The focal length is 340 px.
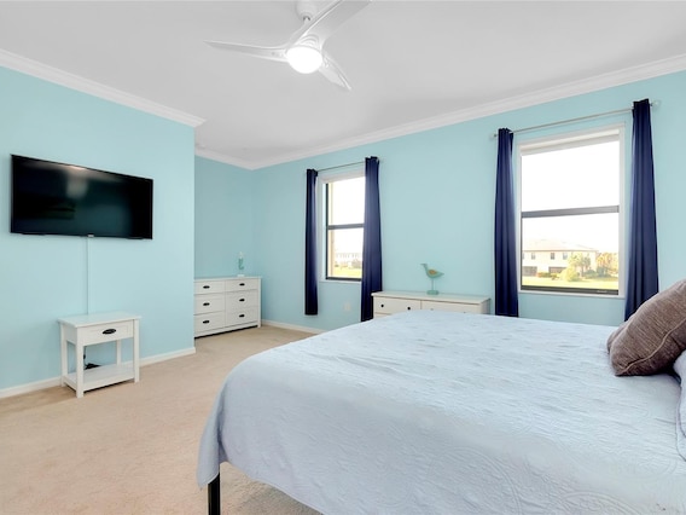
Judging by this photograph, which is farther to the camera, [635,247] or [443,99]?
[443,99]

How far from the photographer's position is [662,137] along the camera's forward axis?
2.75m

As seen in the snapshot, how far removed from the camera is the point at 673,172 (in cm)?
271

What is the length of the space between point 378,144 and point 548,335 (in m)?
3.23

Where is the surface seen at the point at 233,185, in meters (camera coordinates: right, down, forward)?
(-1.74, -1.15, 5.52)

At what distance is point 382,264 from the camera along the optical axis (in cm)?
434

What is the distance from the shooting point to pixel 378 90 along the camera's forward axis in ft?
10.5

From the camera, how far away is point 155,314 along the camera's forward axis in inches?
144

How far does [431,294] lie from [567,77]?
2.35 m

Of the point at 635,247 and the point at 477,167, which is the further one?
the point at 477,167

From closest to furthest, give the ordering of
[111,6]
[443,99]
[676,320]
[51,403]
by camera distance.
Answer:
[676,320], [111,6], [51,403], [443,99]

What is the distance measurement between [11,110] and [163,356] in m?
2.52

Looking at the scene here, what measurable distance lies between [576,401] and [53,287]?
147 inches

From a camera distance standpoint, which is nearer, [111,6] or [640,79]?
[111,6]

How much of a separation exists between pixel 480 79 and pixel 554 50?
0.59 meters

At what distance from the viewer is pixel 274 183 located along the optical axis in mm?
5513

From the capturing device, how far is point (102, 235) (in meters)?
3.23

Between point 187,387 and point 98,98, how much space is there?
2762 millimetres

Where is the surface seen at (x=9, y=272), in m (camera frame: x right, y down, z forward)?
(-2.64, 0.12, 2.77)

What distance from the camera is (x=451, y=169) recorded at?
3.82 meters

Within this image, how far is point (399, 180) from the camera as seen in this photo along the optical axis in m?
4.21

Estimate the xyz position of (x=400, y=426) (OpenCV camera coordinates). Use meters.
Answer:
(0.17, 0.50, 1.01)

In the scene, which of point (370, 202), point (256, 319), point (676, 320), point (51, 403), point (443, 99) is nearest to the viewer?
point (676, 320)
